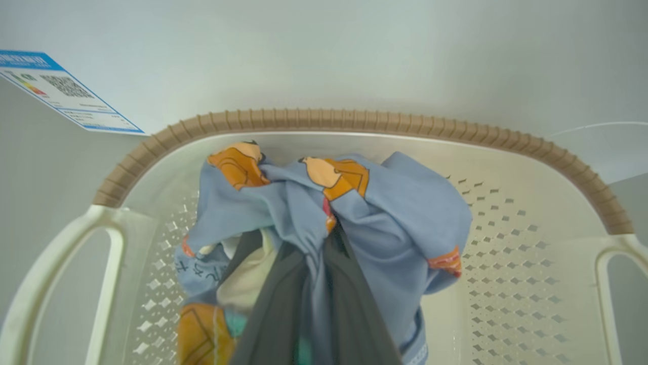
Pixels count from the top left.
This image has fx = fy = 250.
(1) Okay, point [448, 304] versus point [556, 129]: which one's closer to the camera?
Solution: Point [556, 129]
(2) What depth would a depth sensor at the camera report for point [548, 307]?
Solution: 0.154 m
(3) For this image, determine the depth of point [156, 195].
Solution: 0.144 m
(4) Give the 3D distance separating point [448, 304] and point [556, 129].
Solution: 0.174 m
(5) I want to know how far point [158, 334] is from point [153, 344].
Solution: 0.006 m
(6) Let me know whether point [153, 344] is farther from the camera than 0.1 m. Reply YES or NO.
Solution: YES
